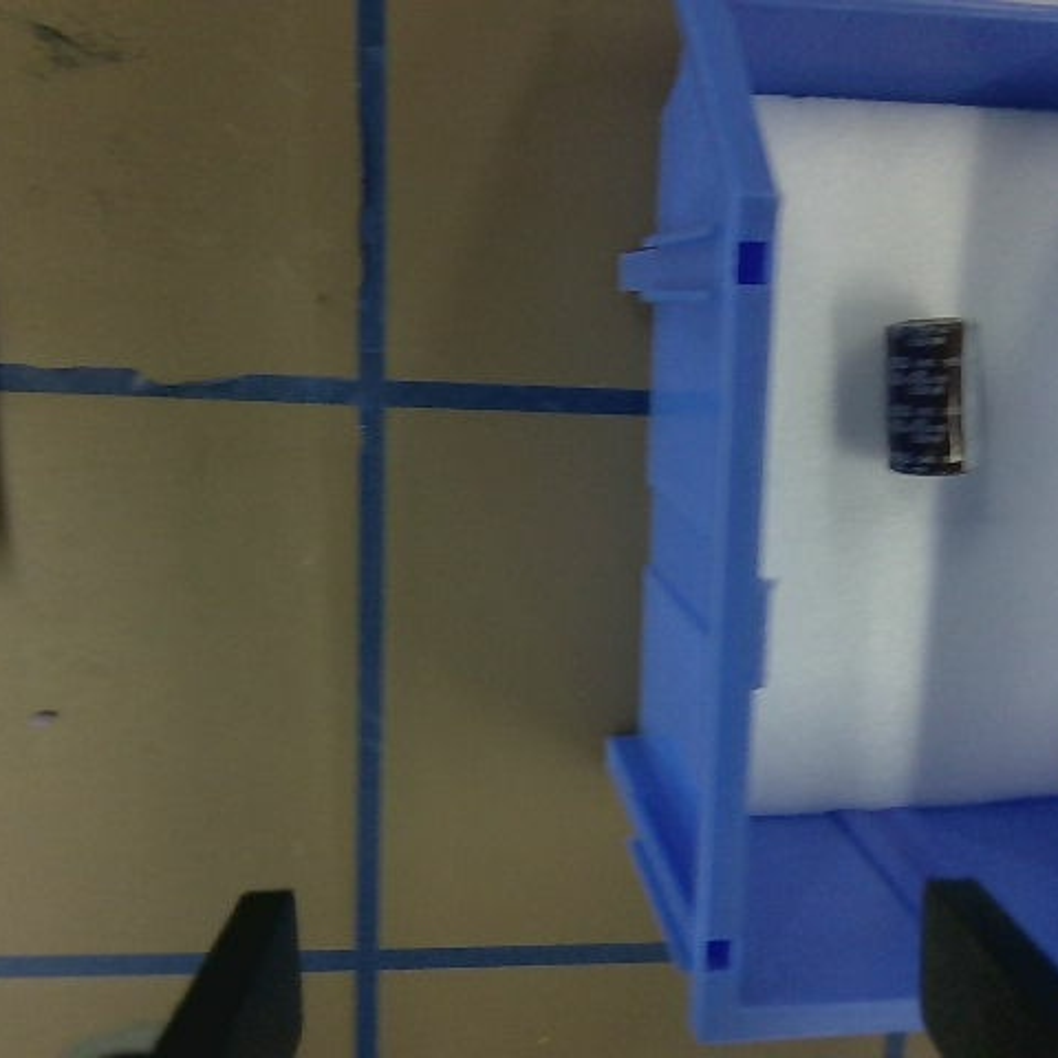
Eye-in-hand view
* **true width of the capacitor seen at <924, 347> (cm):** 3
